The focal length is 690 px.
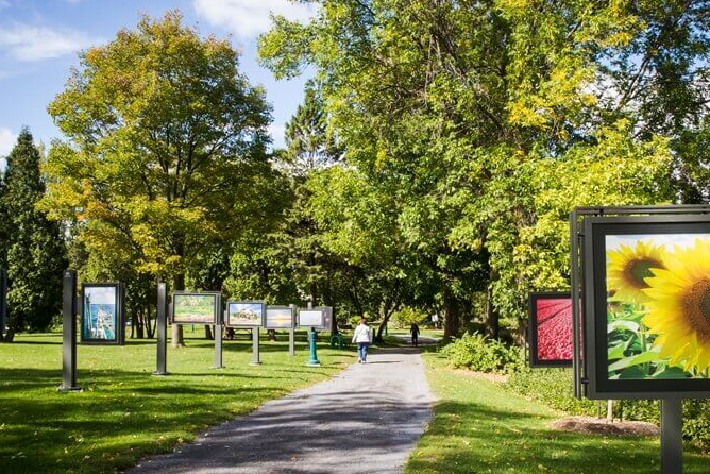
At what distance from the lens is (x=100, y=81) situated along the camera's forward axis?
39765 mm

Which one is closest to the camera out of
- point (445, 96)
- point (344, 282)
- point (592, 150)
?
point (592, 150)

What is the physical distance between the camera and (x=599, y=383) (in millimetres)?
6220

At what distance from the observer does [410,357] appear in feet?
114

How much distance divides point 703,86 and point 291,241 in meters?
30.1

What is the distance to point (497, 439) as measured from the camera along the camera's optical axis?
32.9ft

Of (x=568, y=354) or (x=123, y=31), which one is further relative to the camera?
(x=123, y=31)

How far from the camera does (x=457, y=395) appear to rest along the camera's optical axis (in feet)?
53.0

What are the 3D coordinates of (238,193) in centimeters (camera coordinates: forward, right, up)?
(4000, -653, 238)

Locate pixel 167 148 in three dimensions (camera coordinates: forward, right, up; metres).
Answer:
(39.81, -10.37, 4.87)

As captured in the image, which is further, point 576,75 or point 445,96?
point 445,96

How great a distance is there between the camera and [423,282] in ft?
134

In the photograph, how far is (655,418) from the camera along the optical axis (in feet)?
40.2

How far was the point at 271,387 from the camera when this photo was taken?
17.0 metres

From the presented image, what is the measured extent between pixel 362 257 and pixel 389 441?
866 inches

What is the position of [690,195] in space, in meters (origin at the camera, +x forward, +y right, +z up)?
(22.93, 11.37, 1.43)

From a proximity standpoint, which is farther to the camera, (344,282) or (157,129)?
(344,282)

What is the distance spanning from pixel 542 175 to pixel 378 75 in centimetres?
1073

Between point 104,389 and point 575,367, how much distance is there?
12.1 m

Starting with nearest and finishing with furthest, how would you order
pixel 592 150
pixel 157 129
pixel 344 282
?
pixel 592 150 < pixel 157 129 < pixel 344 282

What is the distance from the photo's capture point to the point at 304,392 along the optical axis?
16391 millimetres

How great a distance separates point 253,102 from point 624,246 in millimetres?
36913

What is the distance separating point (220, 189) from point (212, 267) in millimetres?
16794
